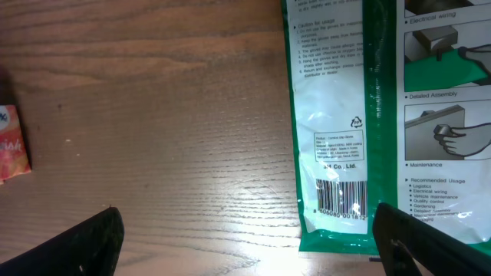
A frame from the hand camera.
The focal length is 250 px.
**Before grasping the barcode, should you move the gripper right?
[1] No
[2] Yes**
[2] Yes

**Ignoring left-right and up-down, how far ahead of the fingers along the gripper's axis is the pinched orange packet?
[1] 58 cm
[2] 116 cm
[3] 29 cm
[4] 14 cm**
[4] 14 cm

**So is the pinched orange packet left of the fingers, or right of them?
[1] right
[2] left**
[2] left

